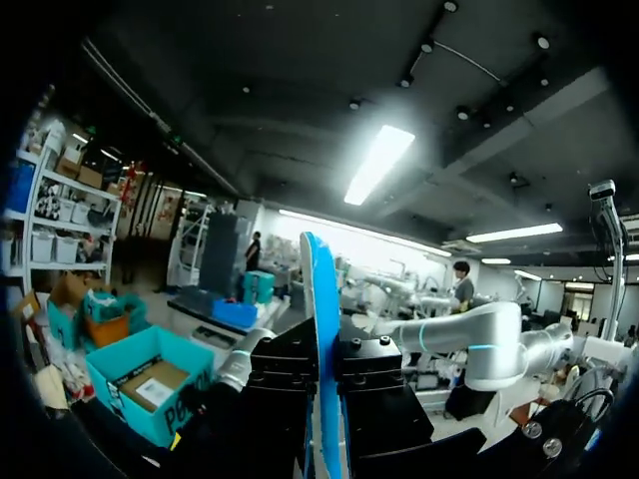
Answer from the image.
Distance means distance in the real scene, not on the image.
### how far between the spot at pixel (459, 332) and the spot at pixel (223, 310)
1.45 m

### I want to know how far the spot at pixel (233, 163) is from the camera.
3.42 m

### What's the depth of the spot at pixel (152, 260) in this frame?
2.85 m

